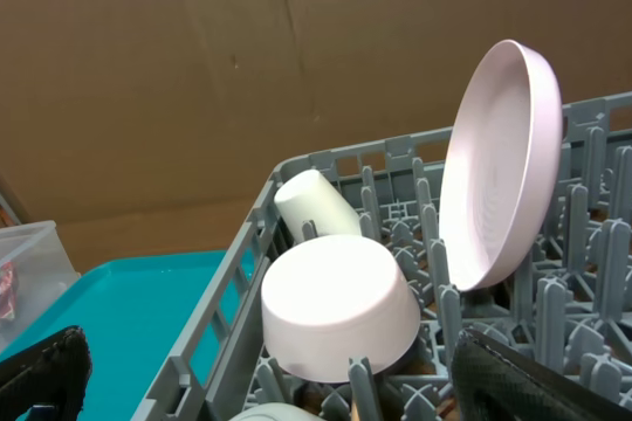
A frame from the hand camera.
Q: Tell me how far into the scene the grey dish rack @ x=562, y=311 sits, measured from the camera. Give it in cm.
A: About 20.6 centimetres
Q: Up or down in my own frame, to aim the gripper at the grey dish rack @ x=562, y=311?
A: Down
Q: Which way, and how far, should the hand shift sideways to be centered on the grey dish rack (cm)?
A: 16.0 centimetres to the right
